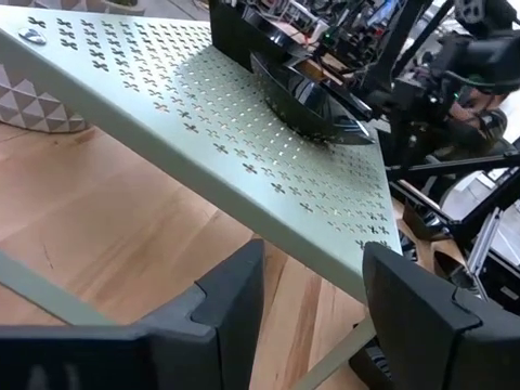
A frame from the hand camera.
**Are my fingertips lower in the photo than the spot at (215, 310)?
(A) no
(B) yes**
(A)

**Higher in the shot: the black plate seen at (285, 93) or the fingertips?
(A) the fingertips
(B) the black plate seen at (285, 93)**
(B)

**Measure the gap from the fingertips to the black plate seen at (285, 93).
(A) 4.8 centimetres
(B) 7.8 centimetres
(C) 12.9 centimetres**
(C)

